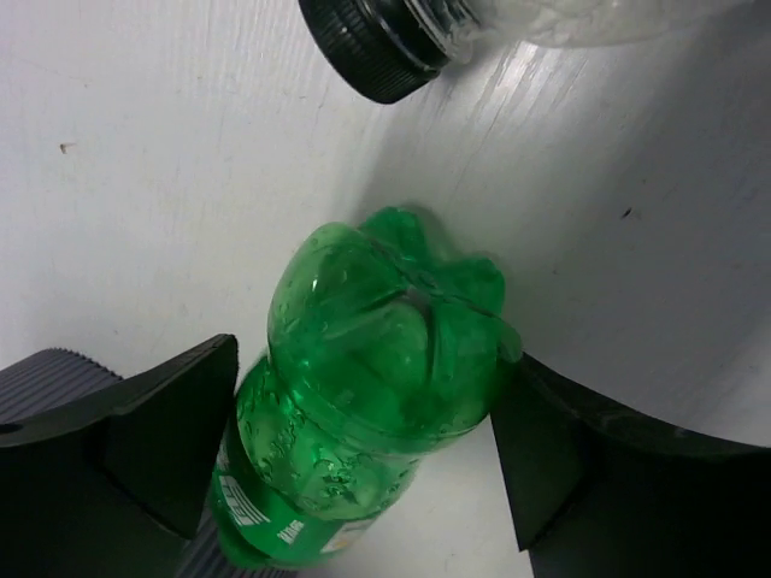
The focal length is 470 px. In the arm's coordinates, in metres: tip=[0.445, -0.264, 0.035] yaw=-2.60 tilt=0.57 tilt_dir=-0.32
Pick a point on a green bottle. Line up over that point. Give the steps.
Green bottle: pixel (374, 337)
Spot straight below the gripper: (359, 346)
Gap right in the image ~ 0.020 m
Gap up in the image ~ 0.030 m
Image right, in the arm's axes = (cos(yaw), sin(yaw)) = (cos(-2.60), sin(-2.60)) = (-0.857, -0.516)
Image up, in the arm's axes = (-sin(yaw), cos(yaw)) = (0.516, -0.857)
Move = gap right * image right + gap up * image up = 0.020 * (-0.857, -0.516) + 0.030 * (0.516, -0.857) = (-0.002, -0.036) m
Target = tip + move = (0.445, -0.264) + (-0.002, -0.036) = (0.443, -0.300) m
Length of the move = sqrt((-0.002)**2 + (-0.036)**2) = 0.036 m
Lined up to begin with (within 0.02 m)? 0.036 >= 0.02, so no
